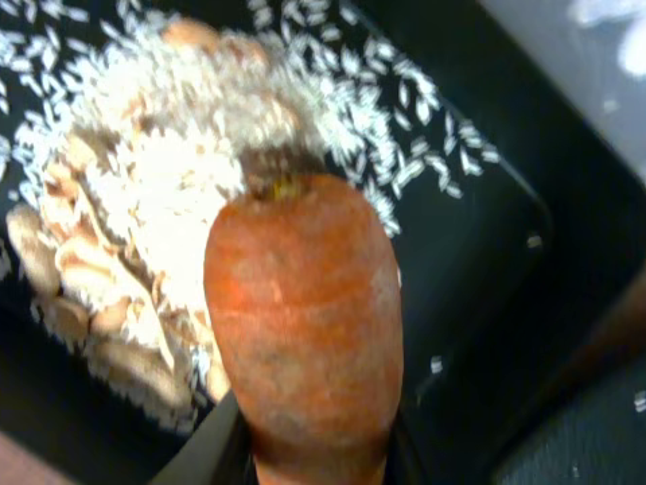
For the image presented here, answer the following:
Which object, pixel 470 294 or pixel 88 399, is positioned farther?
pixel 470 294

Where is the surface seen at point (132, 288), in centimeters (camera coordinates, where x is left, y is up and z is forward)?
(6.7, -1.6, 15.5)

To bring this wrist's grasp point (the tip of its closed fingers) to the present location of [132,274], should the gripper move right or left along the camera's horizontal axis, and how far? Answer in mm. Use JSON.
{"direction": "left", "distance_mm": 66}

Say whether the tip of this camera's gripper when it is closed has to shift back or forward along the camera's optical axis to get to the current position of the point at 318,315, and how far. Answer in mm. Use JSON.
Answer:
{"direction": "back", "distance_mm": 25}

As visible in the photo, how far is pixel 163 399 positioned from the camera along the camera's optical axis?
0.164 m

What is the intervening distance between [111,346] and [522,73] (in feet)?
0.557

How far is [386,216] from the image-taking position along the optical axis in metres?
0.173

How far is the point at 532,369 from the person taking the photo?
0.151m

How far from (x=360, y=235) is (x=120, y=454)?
0.128m

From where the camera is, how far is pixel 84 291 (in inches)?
6.09

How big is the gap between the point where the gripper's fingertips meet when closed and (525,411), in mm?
86

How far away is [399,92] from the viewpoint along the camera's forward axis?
17.1cm

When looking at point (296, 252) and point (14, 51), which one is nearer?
point (296, 252)

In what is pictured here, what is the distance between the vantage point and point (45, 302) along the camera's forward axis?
15.6 cm

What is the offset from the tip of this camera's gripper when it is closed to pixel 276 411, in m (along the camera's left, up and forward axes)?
(0.008, 0.005, -0.019)

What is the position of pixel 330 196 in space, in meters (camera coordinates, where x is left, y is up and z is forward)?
(-0.001, 0.008, 0.076)

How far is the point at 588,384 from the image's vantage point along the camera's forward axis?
0.190 m

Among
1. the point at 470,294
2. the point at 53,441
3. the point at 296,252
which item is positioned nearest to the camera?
the point at 296,252

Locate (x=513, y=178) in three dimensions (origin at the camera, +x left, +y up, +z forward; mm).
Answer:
(-79, 26, 180)

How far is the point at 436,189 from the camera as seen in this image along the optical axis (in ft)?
0.577

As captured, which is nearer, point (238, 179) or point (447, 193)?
point (238, 179)

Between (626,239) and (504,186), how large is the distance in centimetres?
4.8

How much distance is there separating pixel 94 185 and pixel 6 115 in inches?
1.58

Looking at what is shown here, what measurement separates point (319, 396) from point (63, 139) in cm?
13.4

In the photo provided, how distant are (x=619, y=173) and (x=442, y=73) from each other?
0.235 feet

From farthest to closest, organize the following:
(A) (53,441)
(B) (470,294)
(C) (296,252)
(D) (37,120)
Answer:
1. (B) (470,294)
2. (D) (37,120)
3. (A) (53,441)
4. (C) (296,252)

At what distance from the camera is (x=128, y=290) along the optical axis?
0.507ft
